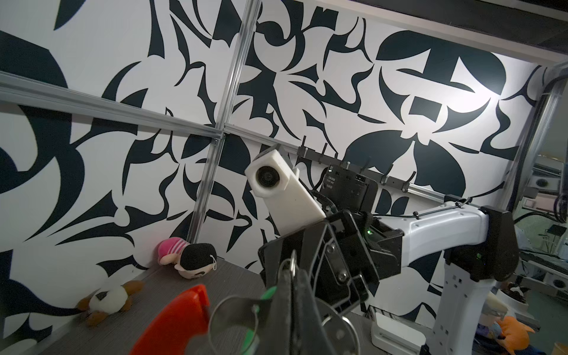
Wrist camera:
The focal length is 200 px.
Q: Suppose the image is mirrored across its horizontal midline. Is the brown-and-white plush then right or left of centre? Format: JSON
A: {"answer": "left"}
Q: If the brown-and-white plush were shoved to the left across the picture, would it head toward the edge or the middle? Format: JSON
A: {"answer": "the edge"}
